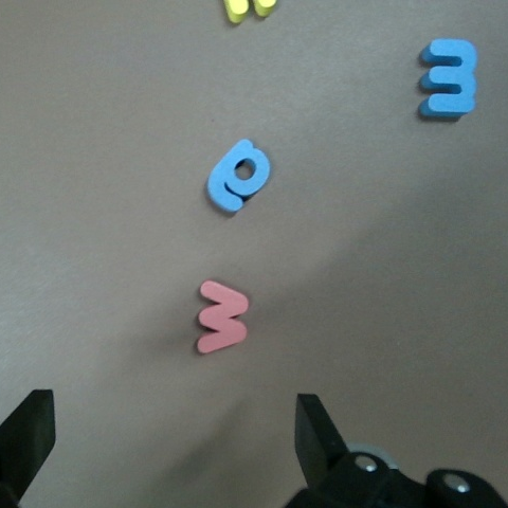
**Question:** Measure how far the E-shaped letter located at (448, 78) is from the gripper's fingertips. Answer in centimeters. No need to be exact.
**Answer:** ~21 centimeters

**Question:** Robot, how far forward along the gripper's axis is the a-like letter located at (237, 175) from your fingertips, in centimeters? No need to be exact.
**Answer:** ~5 centimeters

**Question:** Estimate how far the a-like letter located at (237, 175) sits to the left or right of the gripper tips. Answer in centimeters. No need to be exact.
**Answer:** right by 3 centimeters

